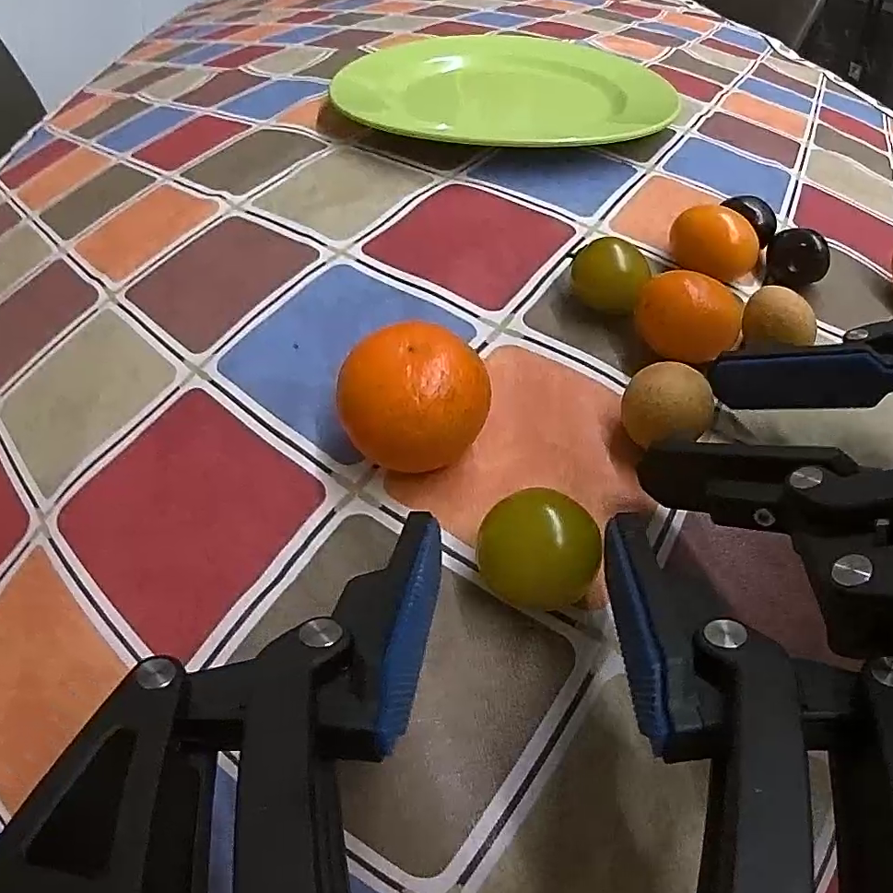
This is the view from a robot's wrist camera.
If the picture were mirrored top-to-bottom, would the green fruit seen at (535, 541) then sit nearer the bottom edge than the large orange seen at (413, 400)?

No.

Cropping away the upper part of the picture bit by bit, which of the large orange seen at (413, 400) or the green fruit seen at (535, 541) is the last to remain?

The green fruit.

